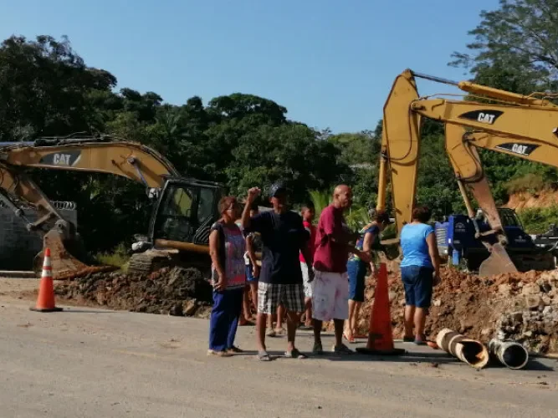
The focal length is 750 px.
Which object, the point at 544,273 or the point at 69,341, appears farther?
the point at 544,273

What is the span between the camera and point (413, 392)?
21.9 feet

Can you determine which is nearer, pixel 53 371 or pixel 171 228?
pixel 53 371

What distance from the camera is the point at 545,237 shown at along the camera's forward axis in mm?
21836

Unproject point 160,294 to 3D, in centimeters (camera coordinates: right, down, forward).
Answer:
(-226, 163, 1429)

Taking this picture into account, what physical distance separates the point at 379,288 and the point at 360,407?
3.09 m

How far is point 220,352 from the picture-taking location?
836 centimetres

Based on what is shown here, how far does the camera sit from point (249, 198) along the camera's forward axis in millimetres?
7971

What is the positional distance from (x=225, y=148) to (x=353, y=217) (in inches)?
808

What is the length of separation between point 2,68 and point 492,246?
71.5 ft

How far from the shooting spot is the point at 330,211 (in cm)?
858

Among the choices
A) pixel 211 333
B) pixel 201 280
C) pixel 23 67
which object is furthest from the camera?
pixel 23 67

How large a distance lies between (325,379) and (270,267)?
1572mm

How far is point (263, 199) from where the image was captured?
120ft

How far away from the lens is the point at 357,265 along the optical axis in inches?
395

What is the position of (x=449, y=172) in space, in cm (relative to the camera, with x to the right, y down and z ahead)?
(880, -188, 3876)

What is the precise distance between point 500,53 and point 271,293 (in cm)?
3759

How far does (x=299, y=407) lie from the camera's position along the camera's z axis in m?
5.99

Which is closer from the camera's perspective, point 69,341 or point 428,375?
point 428,375

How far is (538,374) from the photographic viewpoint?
25.5 ft

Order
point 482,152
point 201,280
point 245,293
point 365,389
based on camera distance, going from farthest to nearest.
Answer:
point 482,152 → point 201,280 → point 245,293 → point 365,389

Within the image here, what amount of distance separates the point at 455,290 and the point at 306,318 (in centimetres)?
291

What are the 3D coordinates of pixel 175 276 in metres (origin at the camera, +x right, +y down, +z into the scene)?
(-2.05, 1.33, 14.80)
